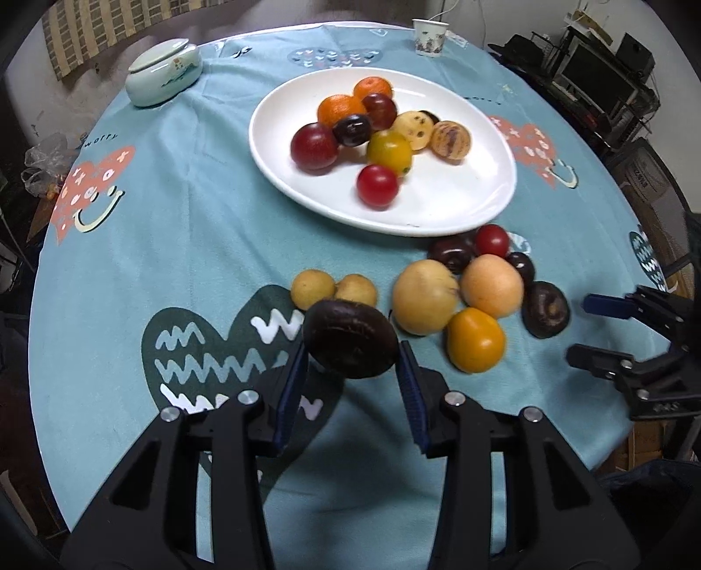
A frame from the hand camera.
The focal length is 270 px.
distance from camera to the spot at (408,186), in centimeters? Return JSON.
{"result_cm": 21.6}
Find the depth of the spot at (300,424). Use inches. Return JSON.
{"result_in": 5.5}
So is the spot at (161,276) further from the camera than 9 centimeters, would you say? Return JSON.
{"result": true}
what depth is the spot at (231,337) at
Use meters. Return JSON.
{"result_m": 0.156}
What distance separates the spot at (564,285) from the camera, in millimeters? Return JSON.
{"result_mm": 199}
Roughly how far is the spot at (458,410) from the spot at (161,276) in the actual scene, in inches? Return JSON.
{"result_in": 8.0}
